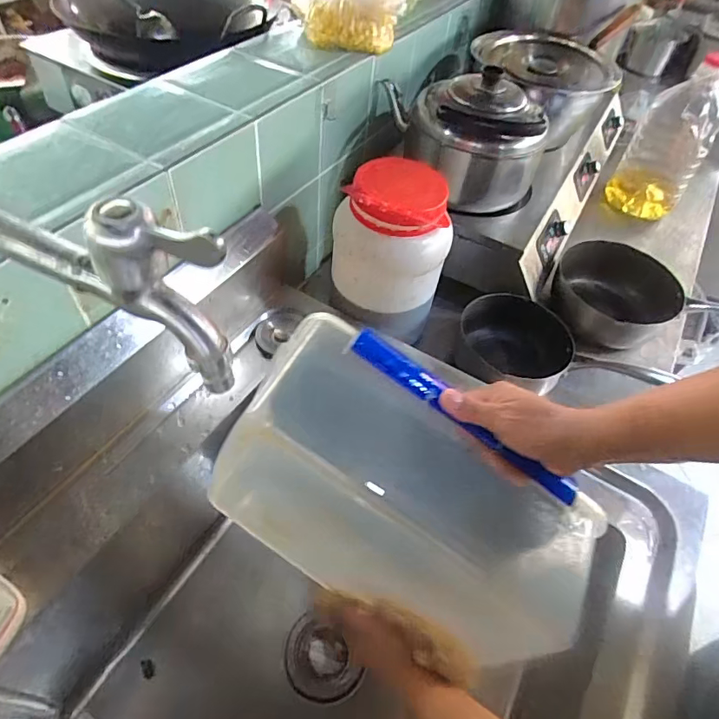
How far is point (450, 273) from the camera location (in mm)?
877

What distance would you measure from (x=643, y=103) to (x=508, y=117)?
34.66 inches

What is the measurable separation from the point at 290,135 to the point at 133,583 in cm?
66.0

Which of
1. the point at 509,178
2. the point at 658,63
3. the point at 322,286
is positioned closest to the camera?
the point at 509,178

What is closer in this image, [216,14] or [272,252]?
[272,252]

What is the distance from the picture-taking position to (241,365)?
2.260ft

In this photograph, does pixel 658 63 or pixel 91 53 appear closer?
pixel 91 53

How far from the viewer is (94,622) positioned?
25.15 inches

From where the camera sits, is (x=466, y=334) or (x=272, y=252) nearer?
(x=272, y=252)

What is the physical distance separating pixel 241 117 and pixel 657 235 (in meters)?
0.940

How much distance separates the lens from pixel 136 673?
0.689 meters

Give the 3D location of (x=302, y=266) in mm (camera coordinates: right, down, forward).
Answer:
(-105, -172, 903)

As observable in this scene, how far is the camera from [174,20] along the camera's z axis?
924 mm

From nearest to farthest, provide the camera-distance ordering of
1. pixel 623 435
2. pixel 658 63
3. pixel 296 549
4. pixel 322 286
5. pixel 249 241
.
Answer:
pixel 623 435 → pixel 296 549 → pixel 249 241 → pixel 322 286 → pixel 658 63

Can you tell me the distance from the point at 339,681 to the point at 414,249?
60.3 cm

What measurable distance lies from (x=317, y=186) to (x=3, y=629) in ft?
2.276

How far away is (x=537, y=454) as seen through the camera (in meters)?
0.434

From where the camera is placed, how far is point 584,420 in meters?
0.423

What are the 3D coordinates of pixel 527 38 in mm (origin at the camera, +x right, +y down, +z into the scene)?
(341, -652, 978)

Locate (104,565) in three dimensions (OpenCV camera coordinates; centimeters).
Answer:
(-32.7, 26.3, 64.4)

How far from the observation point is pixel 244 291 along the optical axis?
0.726 m

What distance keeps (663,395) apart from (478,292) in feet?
1.629

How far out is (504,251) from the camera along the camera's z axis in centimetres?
80.9
